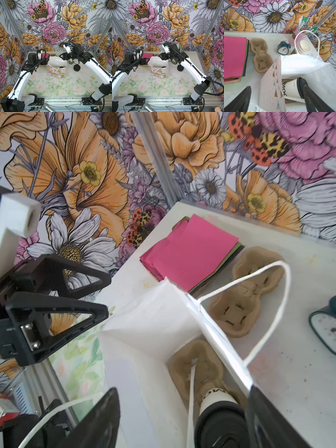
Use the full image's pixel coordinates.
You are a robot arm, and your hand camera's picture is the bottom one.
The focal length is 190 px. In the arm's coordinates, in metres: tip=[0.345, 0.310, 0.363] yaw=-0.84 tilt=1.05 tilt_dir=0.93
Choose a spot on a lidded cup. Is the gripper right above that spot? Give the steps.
Lidded cup: at (220, 426)
Where the gripper would land: (230, 406)
Offset right in the image ~ -0.014 m
Offset up in the image ~ -0.021 m
Image right, in the arm's axes = (cos(yaw), sin(yaw)) = (cos(-0.84), sin(-0.84)) = (0.667, -0.745)
Image up, in the arm's axes = (-sin(yaw), cos(yaw)) = (0.745, 0.667)
Move = offset right * image right + offset up * image up = -0.014 * (0.667, -0.745) + (-0.021) * (0.745, 0.667) = (-0.025, -0.004) m
Target = tip + move = (0.345, 0.310) + (-0.025, -0.004) = (0.320, 0.306) m
Distance to move = sqrt((-0.025)**2 + (-0.004)**2) = 0.025 m
Lined up (within 0.02 m)? 0.025 >= 0.02, so no
